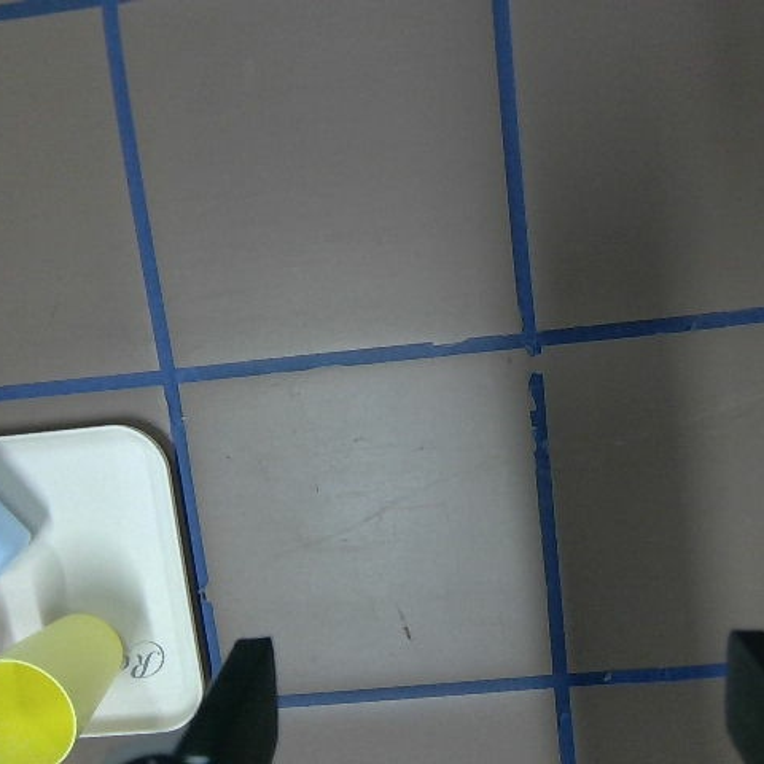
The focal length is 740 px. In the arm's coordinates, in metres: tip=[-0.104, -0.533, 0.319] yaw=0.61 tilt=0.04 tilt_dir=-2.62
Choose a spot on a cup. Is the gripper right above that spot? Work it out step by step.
Cup: pixel (24, 704)
Going straight down, the gripper lands at: (485, 417)
Gap right in the image ~ -0.285 m
Gap up in the image ~ -0.165 m
Image right, in the arm's axes = (cos(yaw), sin(yaw)) = (cos(0.61), sin(0.61)) = (0.820, 0.573)
Image up, in the arm's axes = (-sin(yaw), cos(yaw)) = (-0.573, 0.820)
Move = gap right * image right + gap up * image up = -0.285 * (0.820, 0.573) + (-0.165) * (-0.573, 0.820) = (-0.139, -0.299) m
New position = tip + move = (-0.104, -0.533) + (-0.139, -0.299) = (-0.243, -0.832) m
Distance to move = sqrt((-0.139)**2 + (-0.299)**2) = 0.330 m
Lined up (within 0.02 m)? 0.330 >= 0.02, so no
